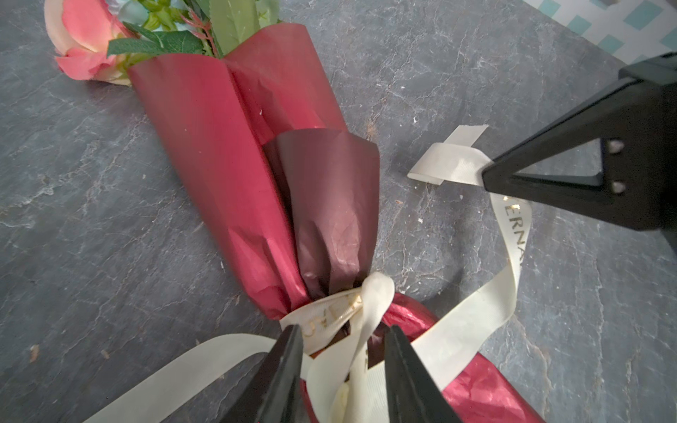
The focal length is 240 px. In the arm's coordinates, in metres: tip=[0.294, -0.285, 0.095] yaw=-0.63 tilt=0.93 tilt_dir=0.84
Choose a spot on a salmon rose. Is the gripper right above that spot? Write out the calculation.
Salmon rose: pixel (80, 36)
Spot straight below the gripper: (334, 338)
Error right in the picture ≈ -0.207 m
Error up in the picture ≈ 0.204 m
Picture right, in the arm's axes = (cos(yaw), sin(yaw)) = (cos(-0.63), sin(-0.63)) = (0.808, -0.589)
Picture up, in the arm's axes = (-sin(yaw), cos(yaw)) = (0.589, 0.808)
Move = error right × picture right + error up × picture up = -0.207 × (0.808, -0.589) + 0.204 × (0.589, 0.808) = (-0.047, 0.287) m
Target = tip + move = (0.294, -0.285) + (-0.047, 0.287) = (0.247, 0.002) m
Length of the move = √((-0.047)² + 0.287²) = 0.291 m
Lined up (within 0.02 m)? 0.291 ≥ 0.02, so no
